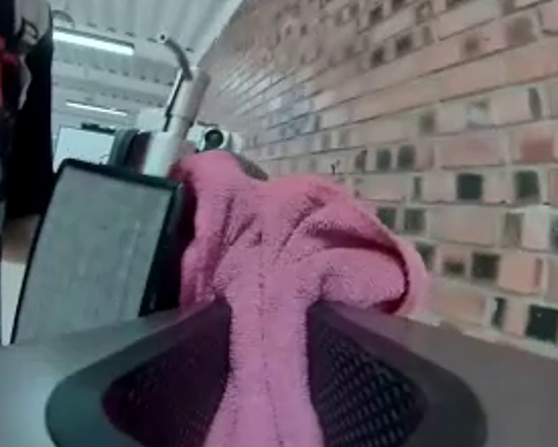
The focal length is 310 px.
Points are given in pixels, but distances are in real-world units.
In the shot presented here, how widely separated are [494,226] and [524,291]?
10.3 cm

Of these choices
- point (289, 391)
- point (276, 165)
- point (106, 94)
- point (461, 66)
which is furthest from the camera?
point (106, 94)

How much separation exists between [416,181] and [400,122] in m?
0.13

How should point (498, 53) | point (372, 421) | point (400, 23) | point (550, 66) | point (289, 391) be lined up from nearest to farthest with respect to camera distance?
point (372, 421), point (289, 391), point (550, 66), point (498, 53), point (400, 23)

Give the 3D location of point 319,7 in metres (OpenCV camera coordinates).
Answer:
(0.138, -0.698, 0.832)

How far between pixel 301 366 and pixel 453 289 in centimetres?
45.6

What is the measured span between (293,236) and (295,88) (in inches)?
37.54

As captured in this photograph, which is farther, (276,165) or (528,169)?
(276,165)

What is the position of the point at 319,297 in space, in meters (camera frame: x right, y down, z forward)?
(0.014, 0.027, 0.112)

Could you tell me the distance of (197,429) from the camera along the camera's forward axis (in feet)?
0.33

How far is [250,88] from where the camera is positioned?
1298 millimetres

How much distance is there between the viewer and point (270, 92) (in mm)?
1117

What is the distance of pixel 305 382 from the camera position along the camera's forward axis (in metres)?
0.11

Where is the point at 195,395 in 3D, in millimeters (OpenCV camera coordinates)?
(-26, 57, 96)

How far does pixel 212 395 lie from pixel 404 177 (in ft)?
1.80

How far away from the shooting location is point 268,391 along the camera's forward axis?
0.11 m

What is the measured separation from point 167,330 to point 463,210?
0.50 m

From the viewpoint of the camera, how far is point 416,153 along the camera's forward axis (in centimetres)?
53.7

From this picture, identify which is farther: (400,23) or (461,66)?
(400,23)

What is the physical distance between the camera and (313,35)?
2.833 ft

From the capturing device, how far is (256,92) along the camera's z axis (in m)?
1.24

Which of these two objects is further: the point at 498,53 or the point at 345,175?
the point at 345,175

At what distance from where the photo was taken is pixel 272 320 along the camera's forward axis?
112 millimetres
